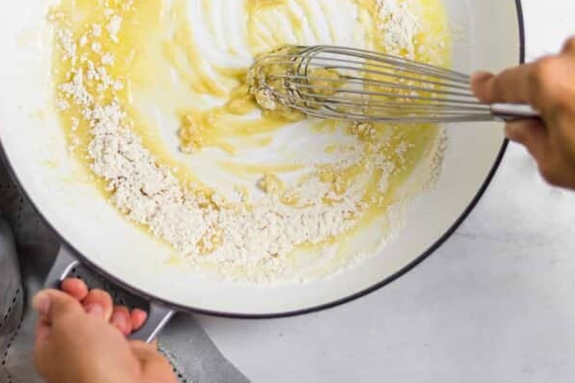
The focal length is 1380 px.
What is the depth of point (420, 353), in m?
0.812
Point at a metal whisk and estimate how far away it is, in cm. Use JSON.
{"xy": [370, 87], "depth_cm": 79.3}
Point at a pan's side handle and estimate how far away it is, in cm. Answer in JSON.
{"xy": [154, 307], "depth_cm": 74.4}
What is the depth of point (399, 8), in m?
0.809
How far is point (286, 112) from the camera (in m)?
0.801
